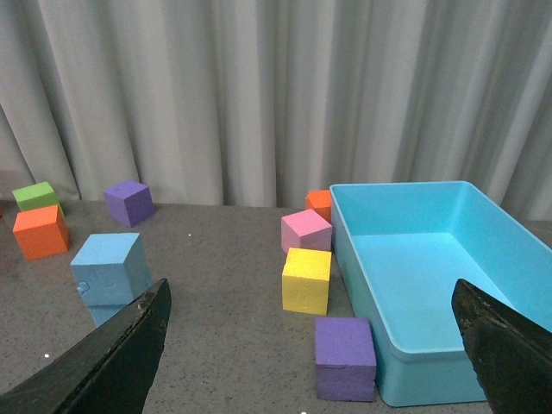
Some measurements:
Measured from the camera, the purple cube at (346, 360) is 33.0 centimeters away.
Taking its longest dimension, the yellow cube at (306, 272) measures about 8.5 centimeters.
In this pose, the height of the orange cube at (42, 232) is 6.0 centimeters.
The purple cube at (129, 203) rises 5.9 centimeters from the table.
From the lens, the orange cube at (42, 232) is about 55.1 centimeters away.
